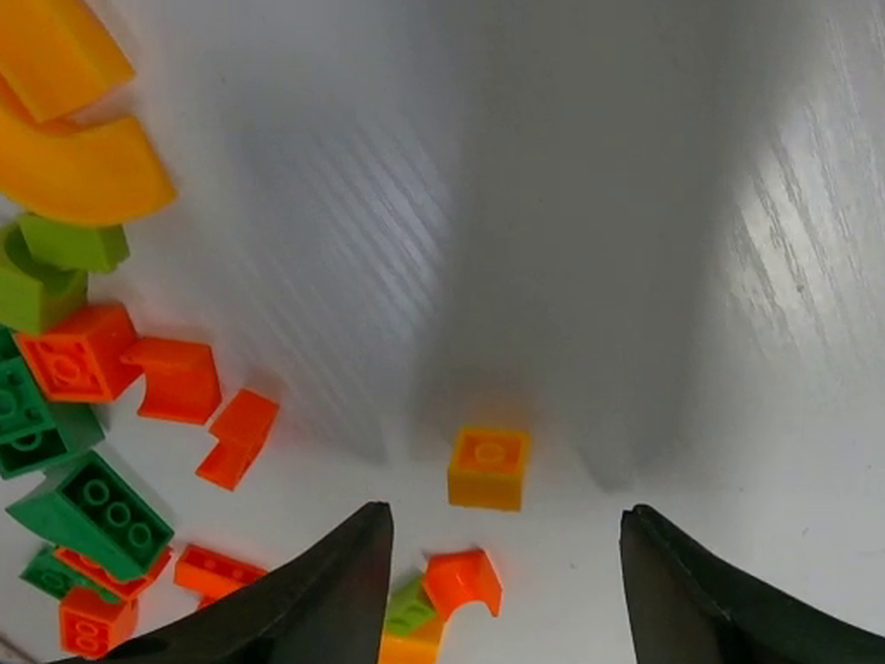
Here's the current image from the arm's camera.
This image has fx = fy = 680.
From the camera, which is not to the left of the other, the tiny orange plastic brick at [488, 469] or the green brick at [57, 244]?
the tiny orange plastic brick

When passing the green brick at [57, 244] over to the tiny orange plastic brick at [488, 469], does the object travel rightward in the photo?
yes

